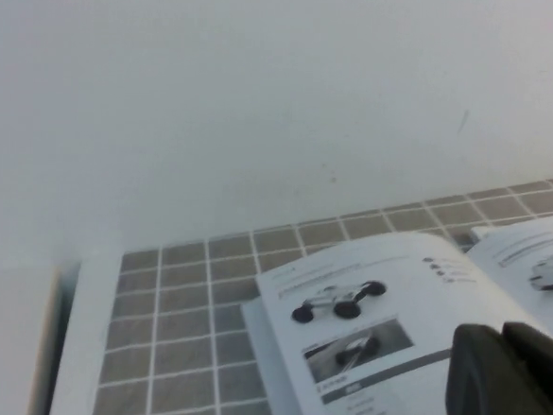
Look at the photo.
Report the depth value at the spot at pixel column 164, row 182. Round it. 0.58 m
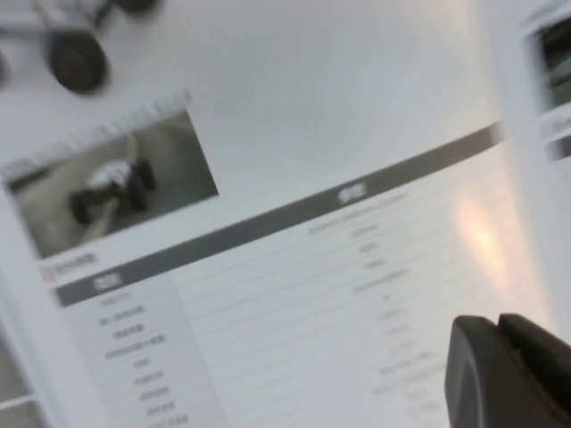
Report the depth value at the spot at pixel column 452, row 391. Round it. 0.11 m
